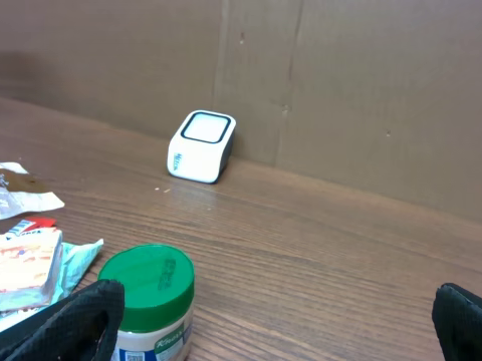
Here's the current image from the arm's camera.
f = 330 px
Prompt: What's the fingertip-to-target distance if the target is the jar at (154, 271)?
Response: 17 centimetres

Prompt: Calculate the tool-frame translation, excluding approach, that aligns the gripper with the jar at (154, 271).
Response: left by 9 centimetres, down by 9 centimetres

